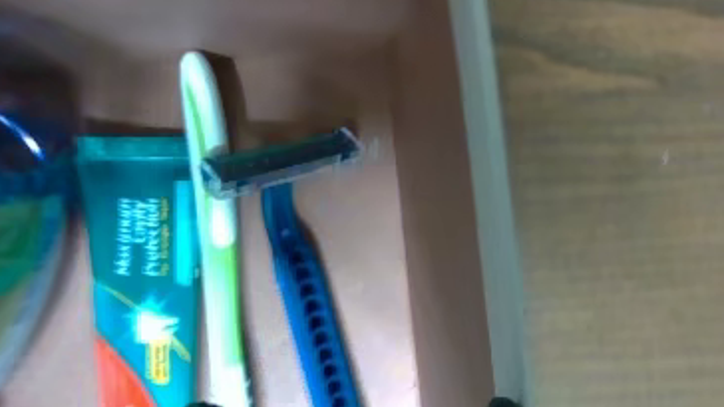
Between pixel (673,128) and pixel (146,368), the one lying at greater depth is pixel (673,128).
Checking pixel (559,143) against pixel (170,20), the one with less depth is pixel (170,20).
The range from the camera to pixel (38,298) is 15.7 cm.
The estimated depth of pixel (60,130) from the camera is 16.8 cm.
